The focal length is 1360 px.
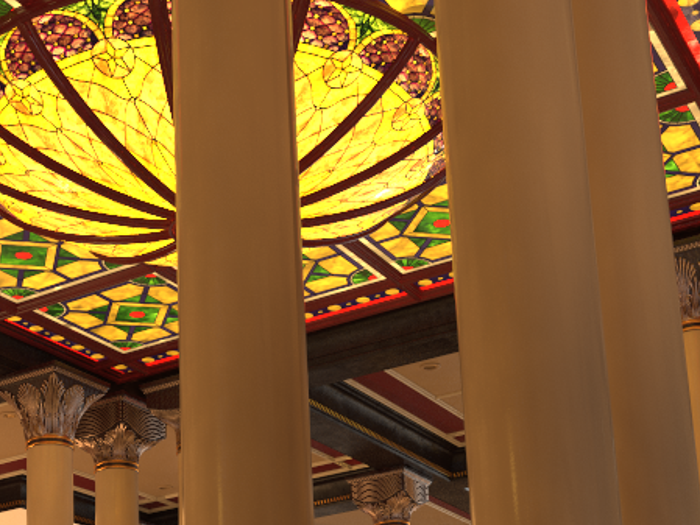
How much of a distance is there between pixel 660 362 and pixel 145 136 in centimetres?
384

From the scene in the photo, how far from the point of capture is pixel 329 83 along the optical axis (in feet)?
23.2

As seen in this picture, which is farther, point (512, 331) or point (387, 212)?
point (387, 212)

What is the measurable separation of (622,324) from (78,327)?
7070mm

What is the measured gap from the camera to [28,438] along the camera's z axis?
33.8 ft

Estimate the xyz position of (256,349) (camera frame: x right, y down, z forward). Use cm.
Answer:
(-24, 23, 359)

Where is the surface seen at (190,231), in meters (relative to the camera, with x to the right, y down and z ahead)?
(-0.44, -0.08, 3.79)

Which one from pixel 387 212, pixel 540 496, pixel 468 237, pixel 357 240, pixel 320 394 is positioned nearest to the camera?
pixel 540 496

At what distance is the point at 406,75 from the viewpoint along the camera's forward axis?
726cm

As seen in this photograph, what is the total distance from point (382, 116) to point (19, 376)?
4.31 m

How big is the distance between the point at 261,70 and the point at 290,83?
0.13 meters

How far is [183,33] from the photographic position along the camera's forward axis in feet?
13.3

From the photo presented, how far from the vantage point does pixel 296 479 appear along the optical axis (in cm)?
350

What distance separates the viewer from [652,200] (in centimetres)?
417

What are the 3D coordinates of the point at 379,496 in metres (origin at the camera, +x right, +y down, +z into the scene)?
(0.33, 2.30, 13.35)

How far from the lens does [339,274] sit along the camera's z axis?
9.87 metres

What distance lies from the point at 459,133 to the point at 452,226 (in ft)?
0.75

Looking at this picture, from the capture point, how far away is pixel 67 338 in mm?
10467

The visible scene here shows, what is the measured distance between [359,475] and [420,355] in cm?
322

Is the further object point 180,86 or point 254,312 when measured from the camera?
point 180,86

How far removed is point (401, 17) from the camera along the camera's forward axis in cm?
703

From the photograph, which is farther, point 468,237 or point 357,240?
point 357,240

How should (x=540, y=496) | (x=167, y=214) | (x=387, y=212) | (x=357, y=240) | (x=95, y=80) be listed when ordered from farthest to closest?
1. (x=357, y=240)
2. (x=387, y=212)
3. (x=167, y=214)
4. (x=95, y=80)
5. (x=540, y=496)
